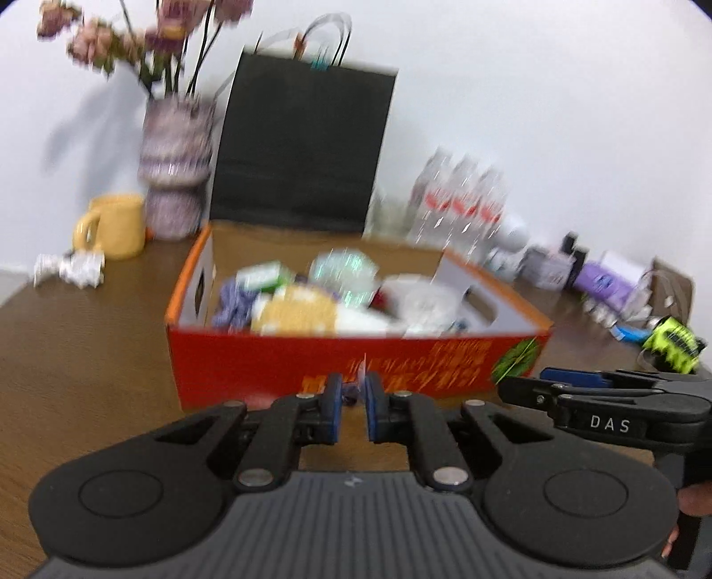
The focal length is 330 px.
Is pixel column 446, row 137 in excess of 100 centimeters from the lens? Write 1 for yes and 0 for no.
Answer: 0
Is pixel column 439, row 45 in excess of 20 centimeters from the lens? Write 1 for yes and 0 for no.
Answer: 1
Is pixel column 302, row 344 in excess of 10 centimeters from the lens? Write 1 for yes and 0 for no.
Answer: 1
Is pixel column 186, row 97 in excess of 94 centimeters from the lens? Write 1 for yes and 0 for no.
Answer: 0
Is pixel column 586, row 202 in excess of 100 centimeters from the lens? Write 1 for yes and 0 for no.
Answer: 0
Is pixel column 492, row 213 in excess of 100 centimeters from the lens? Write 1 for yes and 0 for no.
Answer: 0
